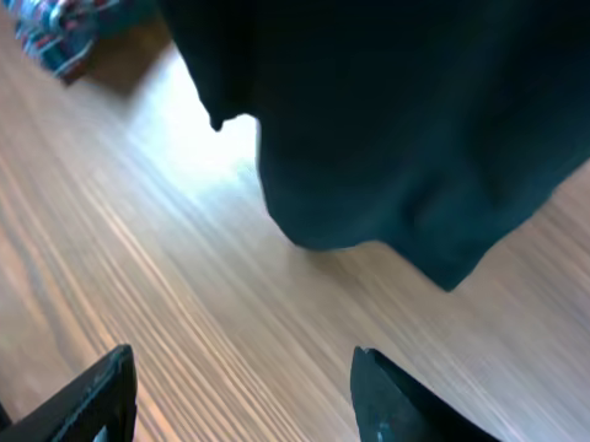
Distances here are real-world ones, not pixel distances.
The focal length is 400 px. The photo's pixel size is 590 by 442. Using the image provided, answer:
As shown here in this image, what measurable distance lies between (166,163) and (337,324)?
0.227m

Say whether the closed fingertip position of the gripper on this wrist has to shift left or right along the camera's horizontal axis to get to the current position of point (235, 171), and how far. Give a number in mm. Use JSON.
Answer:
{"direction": "left", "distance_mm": 49}

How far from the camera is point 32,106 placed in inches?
16.18

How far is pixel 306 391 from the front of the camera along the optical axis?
358 mm

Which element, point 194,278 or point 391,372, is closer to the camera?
point 391,372

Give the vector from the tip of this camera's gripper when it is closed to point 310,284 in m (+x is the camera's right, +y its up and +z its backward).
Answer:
(0.023, -0.023, -0.275)

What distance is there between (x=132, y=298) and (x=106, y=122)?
18.8 cm

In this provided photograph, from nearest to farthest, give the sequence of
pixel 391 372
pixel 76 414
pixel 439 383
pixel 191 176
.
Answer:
pixel 76 414 < pixel 391 372 < pixel 439 383 < pixel 191 176

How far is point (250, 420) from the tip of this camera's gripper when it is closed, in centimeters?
30.2

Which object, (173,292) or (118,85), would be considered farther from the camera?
(118,85)

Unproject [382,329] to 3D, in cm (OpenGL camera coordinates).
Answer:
(7.6, -9.6, -36.1)

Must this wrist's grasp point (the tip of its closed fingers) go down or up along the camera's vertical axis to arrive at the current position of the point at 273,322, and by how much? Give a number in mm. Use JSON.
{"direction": "down", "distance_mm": 59}

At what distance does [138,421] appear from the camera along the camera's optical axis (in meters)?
0.362

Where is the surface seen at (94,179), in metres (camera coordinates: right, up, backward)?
(-0.210, 0.043, -0.395)

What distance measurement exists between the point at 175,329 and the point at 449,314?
24.8cm

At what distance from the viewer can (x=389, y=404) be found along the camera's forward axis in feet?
0.251

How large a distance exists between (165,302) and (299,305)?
0.129m

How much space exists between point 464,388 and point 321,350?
12.2 cm

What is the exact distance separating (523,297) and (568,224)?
2.93 inches

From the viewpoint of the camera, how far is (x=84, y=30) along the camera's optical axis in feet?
1.218

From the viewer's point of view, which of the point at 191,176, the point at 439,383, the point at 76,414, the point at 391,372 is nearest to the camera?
the point at 76,414

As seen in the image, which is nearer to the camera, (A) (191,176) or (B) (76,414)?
(B) (76,414)

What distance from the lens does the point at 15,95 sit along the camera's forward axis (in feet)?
1.359

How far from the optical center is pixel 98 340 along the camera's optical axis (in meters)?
0.374

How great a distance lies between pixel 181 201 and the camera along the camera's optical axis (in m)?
0.387

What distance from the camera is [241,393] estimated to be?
1.183 feet

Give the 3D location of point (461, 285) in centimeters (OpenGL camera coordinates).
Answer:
(14.3, -5.6, -36.2)
